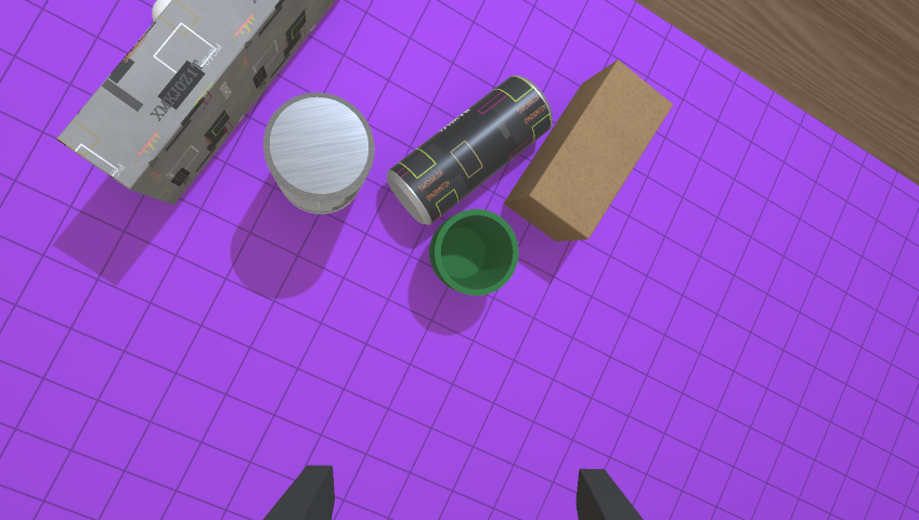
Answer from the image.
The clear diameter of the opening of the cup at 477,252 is 5.5 cm.
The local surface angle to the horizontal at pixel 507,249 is 87 deg.
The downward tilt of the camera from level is 77 deg.
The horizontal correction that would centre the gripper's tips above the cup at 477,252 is 10.1 cm.
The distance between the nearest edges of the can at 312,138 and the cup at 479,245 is 6.4 cm.
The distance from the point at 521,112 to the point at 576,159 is 5.5 cm.
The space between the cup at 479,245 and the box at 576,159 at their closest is 2.5 cm.
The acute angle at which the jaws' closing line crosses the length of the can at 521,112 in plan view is 40 deg.
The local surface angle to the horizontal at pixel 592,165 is 0 deg.
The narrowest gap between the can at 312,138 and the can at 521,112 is 1.7 cm.
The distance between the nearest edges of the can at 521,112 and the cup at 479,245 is 0.5 cm.
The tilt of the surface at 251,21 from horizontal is 0 deg.
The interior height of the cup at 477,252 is 5.4 cm.
